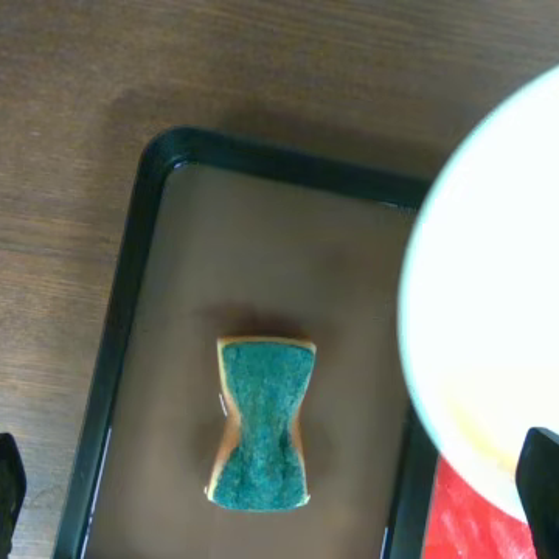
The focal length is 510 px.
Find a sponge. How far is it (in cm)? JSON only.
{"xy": [258, 483], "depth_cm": 26.6}
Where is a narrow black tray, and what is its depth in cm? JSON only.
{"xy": [185, 146], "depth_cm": 28.5}
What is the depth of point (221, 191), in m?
0.306
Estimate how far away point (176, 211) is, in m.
0.302
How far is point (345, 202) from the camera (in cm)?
31.2
